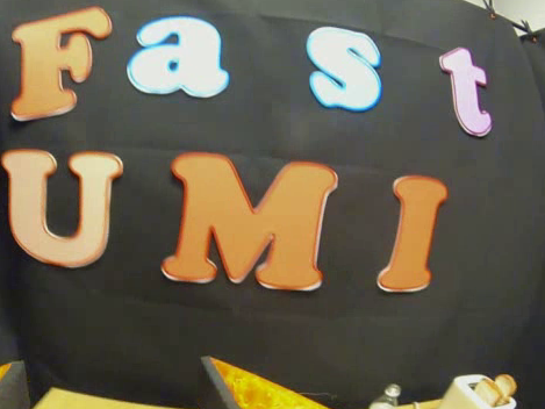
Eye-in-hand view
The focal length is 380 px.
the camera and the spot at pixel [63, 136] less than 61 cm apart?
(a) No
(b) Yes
(a)

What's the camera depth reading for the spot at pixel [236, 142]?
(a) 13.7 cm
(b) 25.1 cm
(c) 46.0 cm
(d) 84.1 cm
(d)

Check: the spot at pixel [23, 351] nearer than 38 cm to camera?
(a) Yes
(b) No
(b)

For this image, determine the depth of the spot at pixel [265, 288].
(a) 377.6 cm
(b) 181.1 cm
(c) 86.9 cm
(c)

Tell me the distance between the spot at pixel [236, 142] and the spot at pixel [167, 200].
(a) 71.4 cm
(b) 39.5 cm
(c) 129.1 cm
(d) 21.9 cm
(d)

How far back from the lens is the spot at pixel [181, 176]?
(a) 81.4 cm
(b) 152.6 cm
(a)

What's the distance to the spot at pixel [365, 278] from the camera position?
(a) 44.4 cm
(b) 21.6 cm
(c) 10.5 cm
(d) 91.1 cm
(d)

